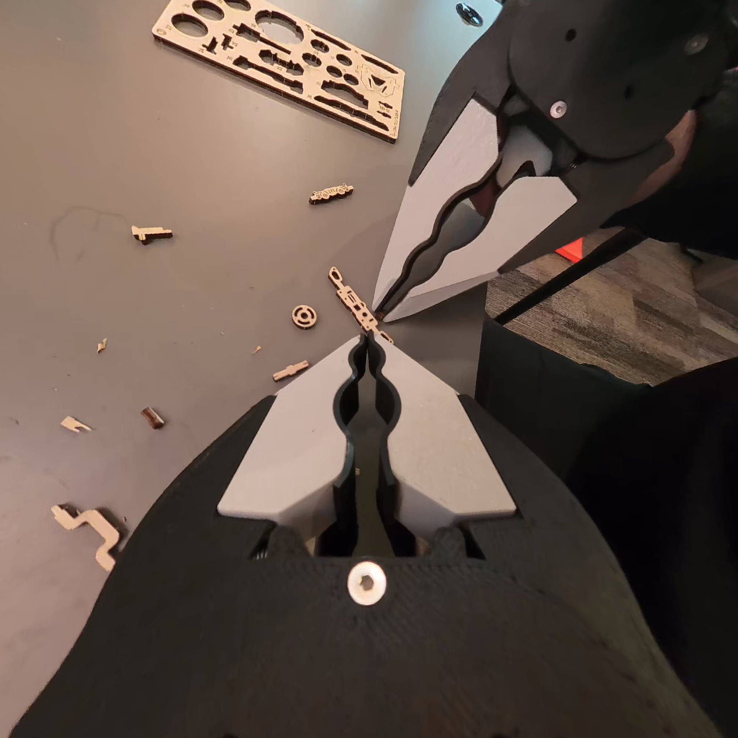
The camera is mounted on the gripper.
Q: Compared with point <455, 60>, is point <154, 5> farther from the camera? Return a boolean.
A: false
Q: From where the camera stands, is point <90, 22> or point <519, 188> closer? Answer in a sentence.
A: Point <519, 188> is closer to the camera.
Q: What is the depth value of point <501, 178> (cm)? Round it. Tell me briefly.
A: Somewhere near 16cm.
Q: Length of the straight line joining point <284, 336> and point <501, 178> (cm)? Round it. Answer in a sentence.
A: I'd say 14cm.
Q: What's the camera depth reading for point <284, 336> (cm)? Round it. Tell me briefly.
A: 16cm, roughly.
Q: How far from the camera would you say point <111, 369> is (cm)? Round it. Answer in a sentence.
A: The camera is 13cm from point <111, 369>.
